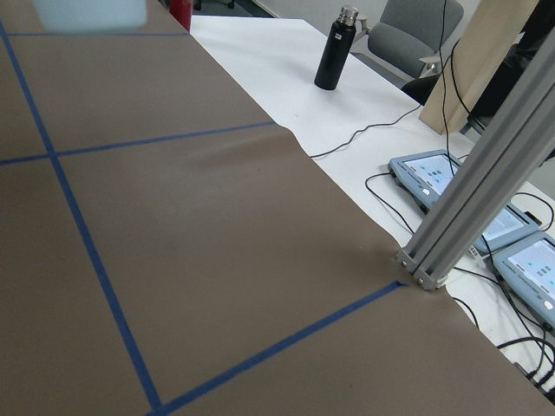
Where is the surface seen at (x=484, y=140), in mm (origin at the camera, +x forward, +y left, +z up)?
(443, -228, 73)

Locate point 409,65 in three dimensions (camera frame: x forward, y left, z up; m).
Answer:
(2.262, -0.740, 0.798)

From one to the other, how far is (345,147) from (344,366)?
25.41 inches

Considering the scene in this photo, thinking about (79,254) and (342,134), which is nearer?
(79,254)

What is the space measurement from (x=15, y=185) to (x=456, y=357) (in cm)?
60.4

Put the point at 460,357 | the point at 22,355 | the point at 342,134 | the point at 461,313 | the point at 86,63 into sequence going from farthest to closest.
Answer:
the point at 342,134, the point at 86,63, the point at 461,313, the point at 460,357, the point at 22,355

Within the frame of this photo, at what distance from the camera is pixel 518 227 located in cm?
86.5

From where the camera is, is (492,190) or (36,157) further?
(36,157)

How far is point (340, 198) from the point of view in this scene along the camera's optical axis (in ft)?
2.193

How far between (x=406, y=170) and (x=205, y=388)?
0.700 m

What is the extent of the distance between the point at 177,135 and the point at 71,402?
44.5 cm

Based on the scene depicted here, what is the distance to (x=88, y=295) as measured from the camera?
17.24 inches

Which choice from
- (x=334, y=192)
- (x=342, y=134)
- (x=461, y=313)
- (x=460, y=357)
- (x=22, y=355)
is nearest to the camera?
(x=22, y=355)

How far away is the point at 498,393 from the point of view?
47.0cm

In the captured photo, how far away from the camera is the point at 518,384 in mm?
486

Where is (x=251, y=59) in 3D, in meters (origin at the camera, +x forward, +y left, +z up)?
(1.238, 0.082, 0.455)

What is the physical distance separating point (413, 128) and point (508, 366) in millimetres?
794

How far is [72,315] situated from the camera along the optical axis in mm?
417

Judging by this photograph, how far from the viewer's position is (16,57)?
0.745 meters

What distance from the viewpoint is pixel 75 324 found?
1.348 ft

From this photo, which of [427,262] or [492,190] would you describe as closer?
[492,190]

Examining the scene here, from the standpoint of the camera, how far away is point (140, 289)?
0.458 metres

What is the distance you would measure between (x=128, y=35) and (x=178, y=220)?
59.1 cm
